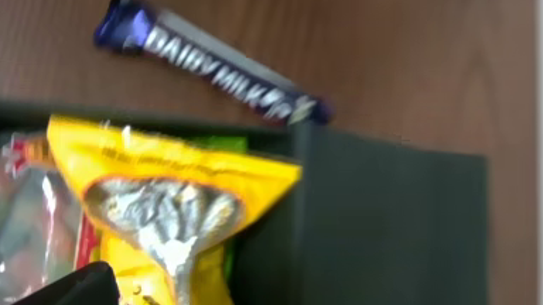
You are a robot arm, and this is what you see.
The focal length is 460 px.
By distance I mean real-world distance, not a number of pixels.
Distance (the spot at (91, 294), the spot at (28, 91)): 0.197 m
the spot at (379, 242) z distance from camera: 0.310 m
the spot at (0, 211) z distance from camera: 0.230 m
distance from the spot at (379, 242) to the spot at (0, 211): 0.216 m
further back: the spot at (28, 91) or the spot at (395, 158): The spot at (395, 158)
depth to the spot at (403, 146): 0.357 m
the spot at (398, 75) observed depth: 0.367 m
